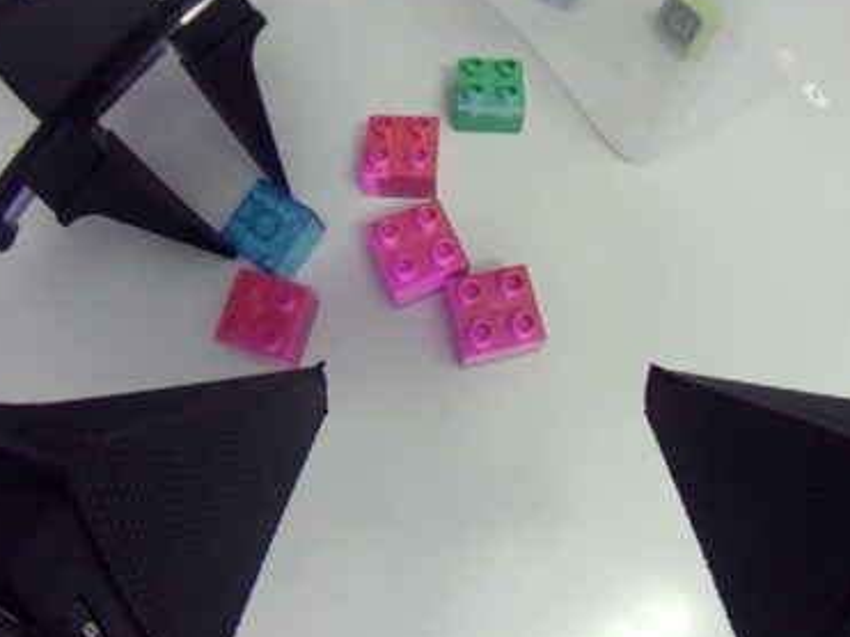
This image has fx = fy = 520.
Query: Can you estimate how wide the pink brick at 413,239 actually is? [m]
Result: 0.032 metres.
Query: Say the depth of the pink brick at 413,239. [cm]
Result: 20.1 centimetres.
